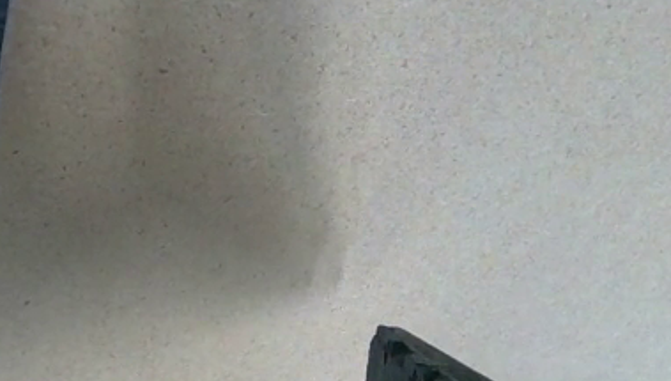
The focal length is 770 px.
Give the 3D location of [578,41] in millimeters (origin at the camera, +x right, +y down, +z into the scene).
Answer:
(44, -28, 158)

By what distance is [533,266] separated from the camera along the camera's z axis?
0.200 meters

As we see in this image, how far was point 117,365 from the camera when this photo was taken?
157mm

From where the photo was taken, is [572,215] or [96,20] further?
[572,215]

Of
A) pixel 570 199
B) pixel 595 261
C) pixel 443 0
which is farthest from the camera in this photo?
pixel 595 261

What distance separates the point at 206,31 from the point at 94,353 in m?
0.073

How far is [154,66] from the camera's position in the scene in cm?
12.1

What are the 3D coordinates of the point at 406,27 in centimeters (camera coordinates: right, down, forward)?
(1.1, -2.8, 13.8)

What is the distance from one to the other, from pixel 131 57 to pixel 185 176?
1.01 inches

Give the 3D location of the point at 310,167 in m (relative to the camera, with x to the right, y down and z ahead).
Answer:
(-0.005, -0.004, 0.147)

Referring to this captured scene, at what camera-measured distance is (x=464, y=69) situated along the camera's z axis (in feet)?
0.490

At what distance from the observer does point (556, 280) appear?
0.687ft

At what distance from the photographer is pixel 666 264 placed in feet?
0.746

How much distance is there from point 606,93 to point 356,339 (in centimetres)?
7.6

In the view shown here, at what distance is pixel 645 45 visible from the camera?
16.7cm

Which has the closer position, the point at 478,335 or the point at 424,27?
the point at 424,27

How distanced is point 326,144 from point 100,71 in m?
0.046

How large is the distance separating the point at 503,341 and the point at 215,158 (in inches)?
4.54

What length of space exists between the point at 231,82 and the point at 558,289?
12.0 cm

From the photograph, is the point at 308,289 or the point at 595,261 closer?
the point at 308,289

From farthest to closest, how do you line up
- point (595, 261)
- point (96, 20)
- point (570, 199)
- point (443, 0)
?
point (595, 261)
point (570, 199)
point (443, 0)
point (96, 20)

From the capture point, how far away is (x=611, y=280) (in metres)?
0.221

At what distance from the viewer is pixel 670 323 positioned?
251mm
